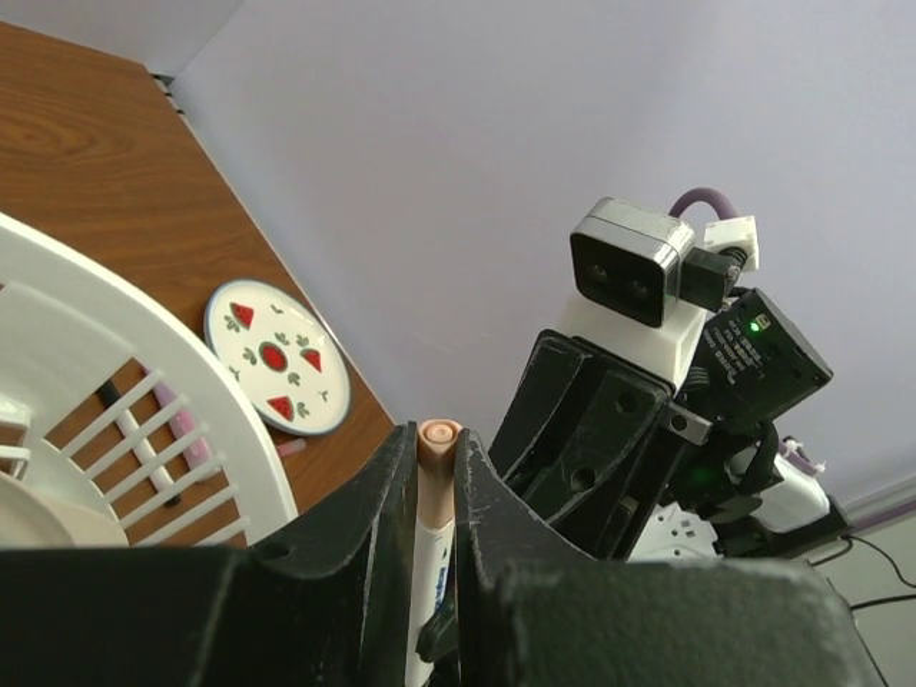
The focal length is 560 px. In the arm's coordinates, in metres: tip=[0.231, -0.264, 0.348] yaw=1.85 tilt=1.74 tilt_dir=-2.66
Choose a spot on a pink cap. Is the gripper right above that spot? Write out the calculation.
Pink cap: pixel (437, 458)
Where the gripper would land: (436, 440)
Gap right in the picture ≈ -0.001 m
Gap up in the picture ≈ -0.008 m
Picture right, in the arm's axes = (cos(yaw), sin(yaw)) = (cos(1.85), sin(1.85)) = (-0.276, 0.961)
Picture up, in the arm's axes = (-sin(yaw), cos(yaw)) = (-0.961, -0.276)
Move = gap right × picture right + gap up × picture up = -0.001 × (-0.276, 0.961) + (-0.008) × (-0.961, -0.276) = (0.008, 0.001) m
Target = tip + move = (0.231, -0.264) + (0.008, 0.001) = (0.239, -0.263) m
Length of the move = √(0.008² + 0.001²) = 0.008 m
Lined up (within 0.02 m)? 0.008 < 0.02, so yes
